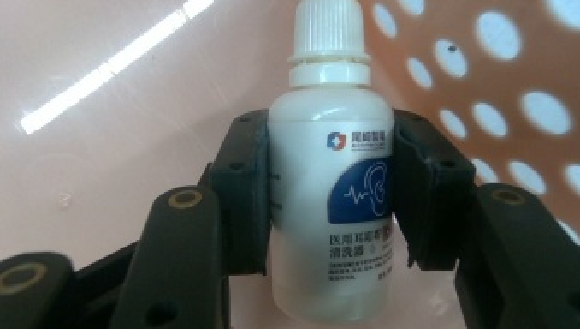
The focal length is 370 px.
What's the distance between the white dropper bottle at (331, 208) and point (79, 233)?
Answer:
Roughly 0.081 meters.
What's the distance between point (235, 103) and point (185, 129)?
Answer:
Roughly 0.016 meters.
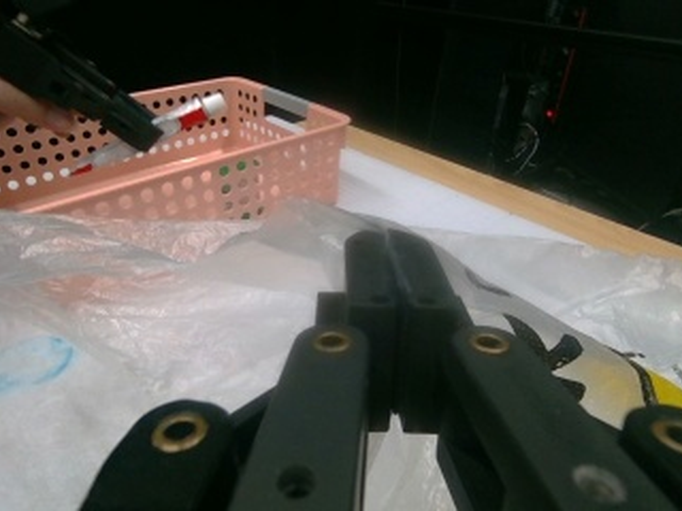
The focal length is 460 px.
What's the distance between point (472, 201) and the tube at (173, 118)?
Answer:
Roughly 0.283 meters.
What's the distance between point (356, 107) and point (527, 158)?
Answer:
Roughly 0.822 meters.
